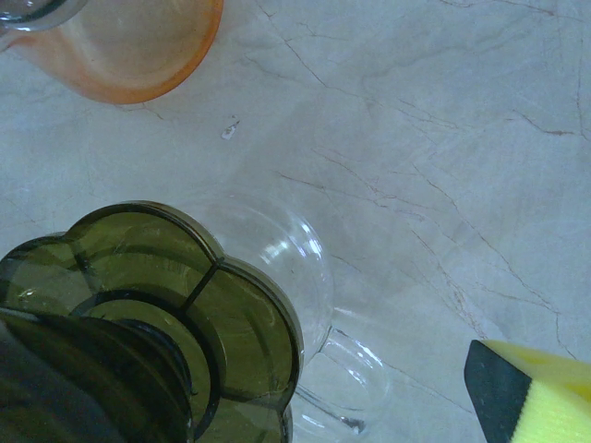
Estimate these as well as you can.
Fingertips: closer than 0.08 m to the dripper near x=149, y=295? Yep.
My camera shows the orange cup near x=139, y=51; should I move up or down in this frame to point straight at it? Up.
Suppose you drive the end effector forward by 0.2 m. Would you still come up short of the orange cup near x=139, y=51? Nope.
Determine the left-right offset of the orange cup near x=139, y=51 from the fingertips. 0.081 m left.
